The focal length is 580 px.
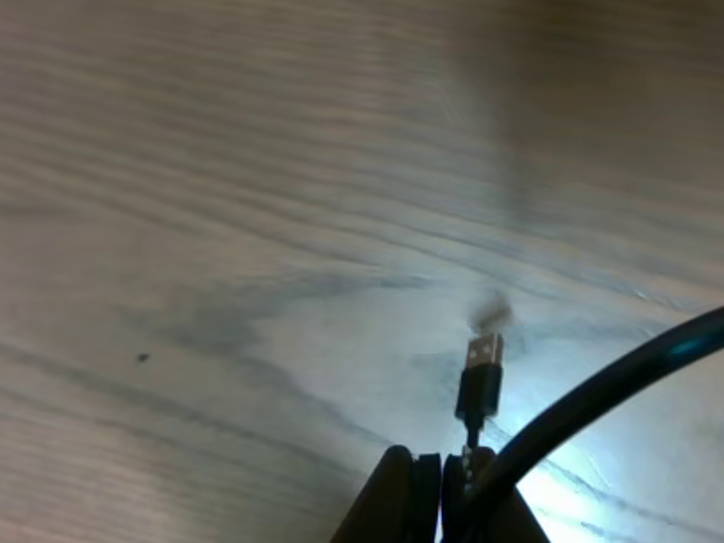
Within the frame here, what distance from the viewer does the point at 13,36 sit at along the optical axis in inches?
9.13

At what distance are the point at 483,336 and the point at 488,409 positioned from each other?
0.091ft

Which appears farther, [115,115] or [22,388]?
[22,388]

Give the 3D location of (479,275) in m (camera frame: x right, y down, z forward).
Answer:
(0.041, 0.002, 0.198)

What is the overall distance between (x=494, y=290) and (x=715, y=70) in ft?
0.321

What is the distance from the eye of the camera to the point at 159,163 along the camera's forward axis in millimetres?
225

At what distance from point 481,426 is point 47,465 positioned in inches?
7.59

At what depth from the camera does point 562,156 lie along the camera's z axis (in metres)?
0.182

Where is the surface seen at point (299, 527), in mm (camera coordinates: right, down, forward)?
(-25, 105, 241)

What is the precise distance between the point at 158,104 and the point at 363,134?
0.077 m

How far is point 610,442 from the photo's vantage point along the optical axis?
196 mm

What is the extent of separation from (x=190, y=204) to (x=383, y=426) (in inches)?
4.31

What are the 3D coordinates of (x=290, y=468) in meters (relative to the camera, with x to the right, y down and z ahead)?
(-0.028, 0.079, 0.237)

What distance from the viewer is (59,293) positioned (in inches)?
9.87

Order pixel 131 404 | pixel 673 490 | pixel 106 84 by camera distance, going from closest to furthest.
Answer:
1. pixel 673 490
2. pixel 106 84
3. pixel 131 404

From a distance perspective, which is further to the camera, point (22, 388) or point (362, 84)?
point (22, 388)

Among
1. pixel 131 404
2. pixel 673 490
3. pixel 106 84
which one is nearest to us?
pixel 673 490

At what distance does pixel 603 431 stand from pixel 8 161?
24.7cm

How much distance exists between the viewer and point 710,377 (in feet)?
0.595

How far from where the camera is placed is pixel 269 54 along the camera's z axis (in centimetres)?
20.4

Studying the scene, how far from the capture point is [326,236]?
0.695 feet

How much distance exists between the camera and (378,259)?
208mm
